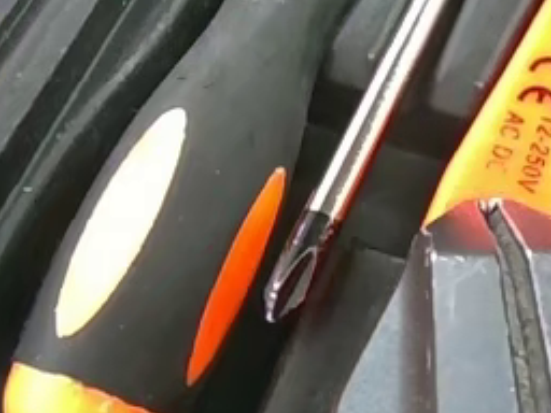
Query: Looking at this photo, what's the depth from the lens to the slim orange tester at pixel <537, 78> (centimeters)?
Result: 10.9
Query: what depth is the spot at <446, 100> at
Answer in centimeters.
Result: 11.6
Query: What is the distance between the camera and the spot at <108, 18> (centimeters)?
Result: 12.4
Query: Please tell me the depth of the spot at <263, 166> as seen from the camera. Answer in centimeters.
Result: 11.5
